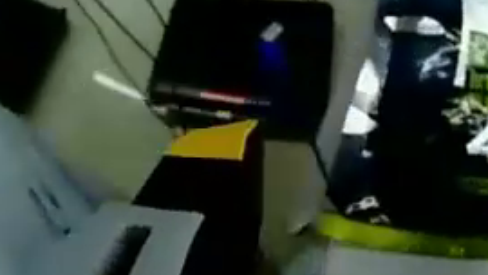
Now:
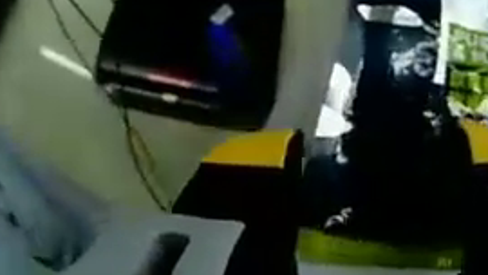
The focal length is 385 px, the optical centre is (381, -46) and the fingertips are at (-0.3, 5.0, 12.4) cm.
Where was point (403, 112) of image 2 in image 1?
[424, 113]
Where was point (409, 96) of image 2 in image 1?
[430, 98]
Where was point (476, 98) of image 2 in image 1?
out of view
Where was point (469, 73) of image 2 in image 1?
[487, 75]
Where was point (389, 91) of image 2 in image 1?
[412, 93]
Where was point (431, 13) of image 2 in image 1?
[452, 22]
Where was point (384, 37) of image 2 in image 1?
[409, 45]
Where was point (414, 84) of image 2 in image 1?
[435, 86]
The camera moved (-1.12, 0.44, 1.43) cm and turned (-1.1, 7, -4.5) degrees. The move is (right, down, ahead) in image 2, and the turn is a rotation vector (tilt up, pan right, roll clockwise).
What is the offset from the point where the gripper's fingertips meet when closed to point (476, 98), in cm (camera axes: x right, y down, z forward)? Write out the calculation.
In image 1: out of view, so can't triangulate
Depth ≈ 13.4 cm
Right of the camera ≈ 3.5 cm
Down from the camera ≈ 5.4 cm
Offset = (right, down, depth) − fingertips = (3.5, 5.4, 13.4) − (-0.3, 5.0, 12.4) = (3.8, 0.4, 1.0) cm
Is that point where the fingertips would close? maybe
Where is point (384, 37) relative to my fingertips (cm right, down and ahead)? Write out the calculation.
In image 1: (409, 45)
Lens distortion: small
Corrected for the turn = (409, 45) rotated by (1.1, -7, 4.5) degrees = (355, 37)
Shift in x = 355 − 384 = -29 px
Pixels from centre = 355 − 381 = -26 px
Depth = (focal length × move right − pixels from centre × move ahead) / shift = (385 × (-1.12) − (-26) × 1.43) / (-29) = (-431.2 − (-37.18)) / (-29) = -394.02 / (-29) = 13.6 cm
Right of the camera = (x − centre x) × depth / focal length = (384 − 381) × 13.6 / 385 = 0.1 cm
Down from the camera = (y − centre y) × depth / focal length = (37 − (-46)) × 13.6 / 385 = 2.9 cm
Offset = (right, down, depth) − fingertips = (0.1, 2.9, 13.6) − (-0.3, 5.0, 12.4) = (0.4, -2.1, 1.2) cm
Is that point where the fingertips would close? no
